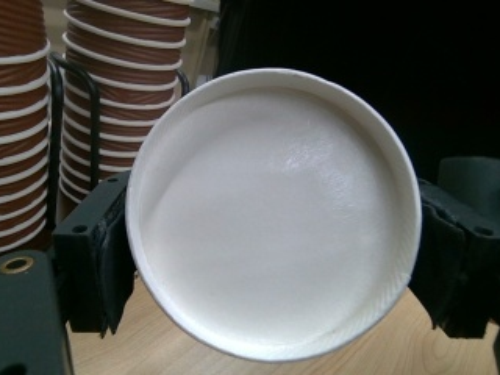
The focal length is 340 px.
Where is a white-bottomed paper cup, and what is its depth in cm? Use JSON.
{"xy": [274, 211], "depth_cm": 8.9}
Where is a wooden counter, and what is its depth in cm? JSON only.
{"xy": [153, 352], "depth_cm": 21.6}
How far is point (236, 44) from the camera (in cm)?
151.3
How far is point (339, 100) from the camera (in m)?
0.09
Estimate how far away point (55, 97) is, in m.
0.21
